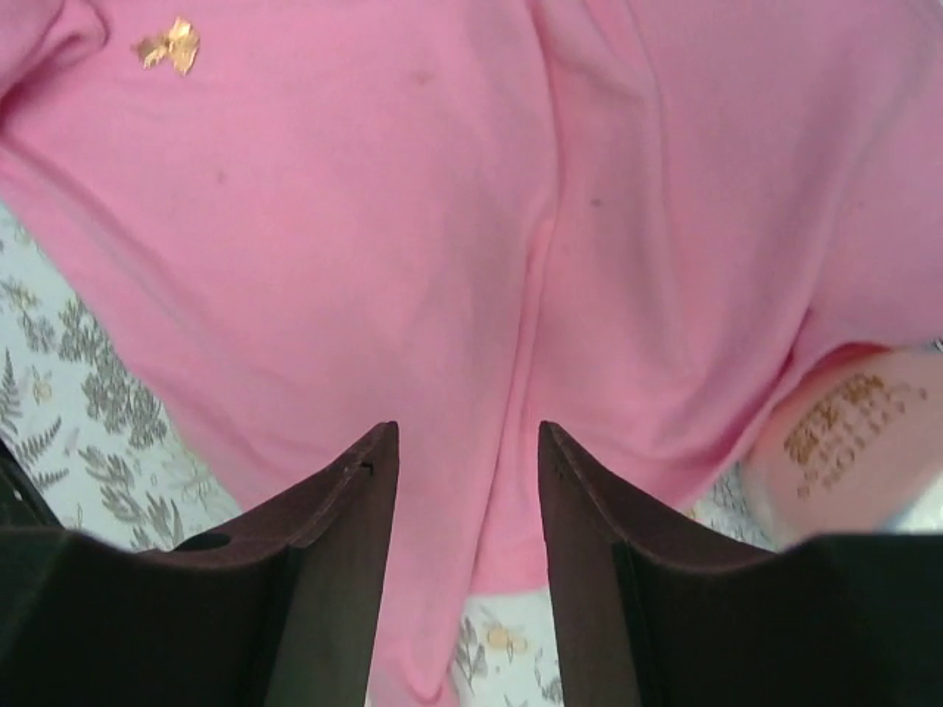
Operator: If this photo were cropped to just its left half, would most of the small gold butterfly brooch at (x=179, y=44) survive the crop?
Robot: yes
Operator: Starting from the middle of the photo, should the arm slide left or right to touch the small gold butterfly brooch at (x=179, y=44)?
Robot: left
